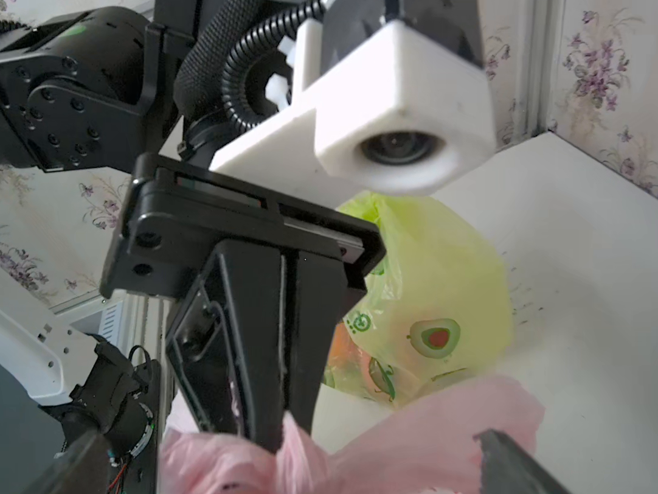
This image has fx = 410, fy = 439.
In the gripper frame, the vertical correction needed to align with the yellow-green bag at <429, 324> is 6 inches down.
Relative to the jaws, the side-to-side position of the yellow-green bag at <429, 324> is 5 inches right.
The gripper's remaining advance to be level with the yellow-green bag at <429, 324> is 10 inches.
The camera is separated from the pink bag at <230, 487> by 4 inches.
